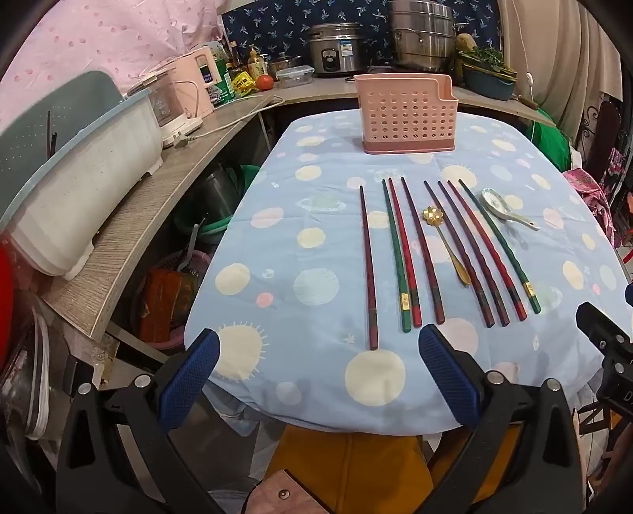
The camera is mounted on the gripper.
Determine whether the spot at column 308, row 401 or the white ceramic spoon located at column 505, row 210 is closer to the camera.
Options: the white ceramic spoon located at column 505, row 210 | the spot at column 308, row 401
Answer:
the spot at column 308, row 401
Determine whether the green chopstick located at column 398, row 256 or the table located at column 277, row 245 is closer to the camera.
Options: the table | the green chopstick
Answer:
the green chopstick
Determine whether the dark red chopstick located at column 368, row 269 or the pink utensil holder located at column 408, row 115 is closer to the camera.
Options: the pink utensil holder | the dark red chopstick
Answer:
the dark red chopstick
Determine whether the gold spoon located at column 447, row 245 or the spot at column 313, row 50 is closer to the camera.
Options: the spot at column 313, row 50 | the gold spoon located at column 447, row 245
Answer:
the gold spoon located at column 447, row 245
Determine whether the spot at column 356, row 386 or the spot at column 434, row 91 is closer to the camera.
Options: the spot at column 434, row 91 | the spot at column 356, row 386
Answer:
the spot at column 356, row 386
Determine whether the spot at column 469, row 189 or the spot at column 486, row 109 is closer to the camera.
Options: the spot at column 469, row 189 | the spot at column 486, row 109
Answer:
the spot at column 469, row 189
I want to know how far the spot at column 472, row 269 is from the camera.
Options: 0.131 m | 0.228 m
Answer:
0.228 m
Say how far the white ceramic spoon located at column 505, row 210 is from the pink utensil holder located at column 408, row 115.
Options: 0.110 m | 0.225 m
Answer:
0.225 m
